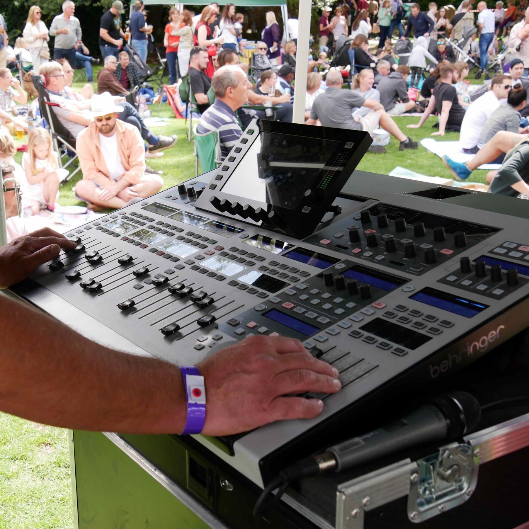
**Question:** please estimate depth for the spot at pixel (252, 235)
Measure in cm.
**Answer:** Roughly 195.8 centimetres

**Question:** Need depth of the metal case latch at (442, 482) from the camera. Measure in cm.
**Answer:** Roughly 142.4 centimetres

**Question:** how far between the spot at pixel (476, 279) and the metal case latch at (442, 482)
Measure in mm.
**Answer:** Roughly 342 millimetres

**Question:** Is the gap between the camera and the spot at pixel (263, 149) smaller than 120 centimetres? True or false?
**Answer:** False

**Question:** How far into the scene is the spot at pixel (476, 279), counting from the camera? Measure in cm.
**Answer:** Roughly 159.6 centimetres

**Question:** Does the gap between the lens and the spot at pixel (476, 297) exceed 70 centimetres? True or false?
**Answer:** True

